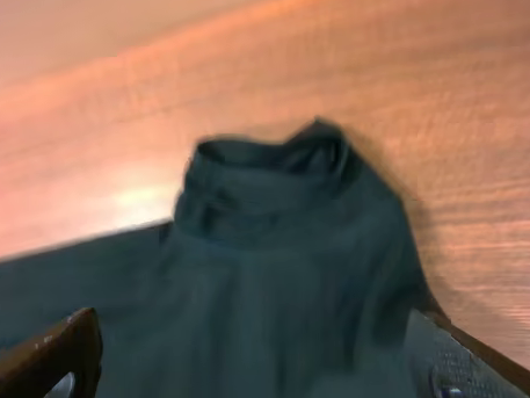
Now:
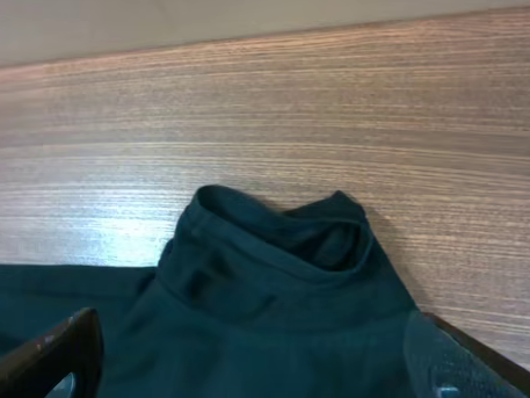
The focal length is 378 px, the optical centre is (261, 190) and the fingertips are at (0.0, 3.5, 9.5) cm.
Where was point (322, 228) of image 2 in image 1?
[307, 150]
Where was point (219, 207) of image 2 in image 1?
[218, 154]
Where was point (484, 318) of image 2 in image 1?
[460, 193]
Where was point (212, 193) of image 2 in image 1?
[210, 145]
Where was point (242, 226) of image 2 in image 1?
[240, 165]
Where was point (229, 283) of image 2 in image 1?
[236, 214]
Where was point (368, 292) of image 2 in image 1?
[353, 194]
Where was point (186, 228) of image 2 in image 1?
[192, 178]
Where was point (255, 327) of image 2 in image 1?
[264, 246]
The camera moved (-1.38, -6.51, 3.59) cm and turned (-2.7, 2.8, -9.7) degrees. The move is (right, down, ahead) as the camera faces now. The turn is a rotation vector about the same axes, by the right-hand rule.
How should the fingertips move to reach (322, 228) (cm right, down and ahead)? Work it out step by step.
Match in image 1: (307, 150)
Lens distortion: small
Without the rotation = (307, 150) rotated by (2.7, -2.8, 9.7) degrees = (296, 139)
Shift in y = 139 - 228 = -89 px
Pixels from centre = 139 - 190 = -51 px
Depth = (focal length · move down - pixels from centre · move ahead) / shift = (378 · (-6.51) - (-51) · 3.59) / (-89) = (-2460.78 - (-183.09)) / (-89) = -2277.69 / (-89) = 25.6 cm
Right of the camera = (x - centre x) · depth / focal length = (322 - 261) · 25.6 / 378 = 4.1 cm
Down from the camera = (y - centre y) · depth / focal length = (228 - 190) · 25.6 / 378 = 2.6 cm
Offset = (right, down, depth) - fingertips = (4.1, 2.6, 25.6) - (0.0, 3.5, 9.5) = (4.1, -0.9, 16.1) cm
Between the fingers? no
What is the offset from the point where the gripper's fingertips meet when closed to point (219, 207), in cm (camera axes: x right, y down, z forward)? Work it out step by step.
Match in image 1: (218, 154)
Lens distortion: small
Without the rotation = (218, 154) rotated by (2.7, -2.8, 9.7) degrees = (207, 127)
Shift in y = 127 - 207 = -80 px
Pixels from centre = 127 - 190 = -63 px
Depth = (focal length · move down - pixels from centre · move ahead) / shift = (378 · (-6.51) - (-63) · 3.59) / (-80) = (-2460.78 - (-226.17)) / (-80) = -2234.61 / (-80) = 27.9 cm
Right of the camera = (x - centre x) · depth / focal length = (219 - 261) · 27.9 / 378 = -3.1 cm
Down from the camera = (y - centre y) · depth / focal length = (207 - 190) · 27.9 / 378 = 1.3 cm
Offset = (right, down, depth) - fingertips = (-3.1, 1.3, 27.9) - (0.0, 3.5, 9.5) = (-3.1, -2.2, 18.4) cm
Between the fingers? no
